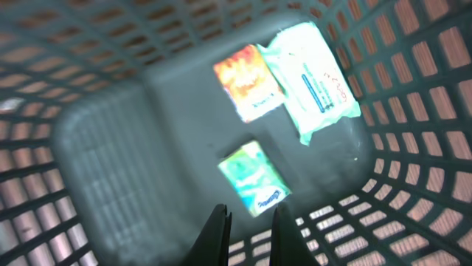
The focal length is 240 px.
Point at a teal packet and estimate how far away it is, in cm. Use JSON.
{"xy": [248, 169], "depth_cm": 27.0}
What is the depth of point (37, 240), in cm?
23.4
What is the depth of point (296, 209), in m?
0.289
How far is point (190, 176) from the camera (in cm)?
29.8
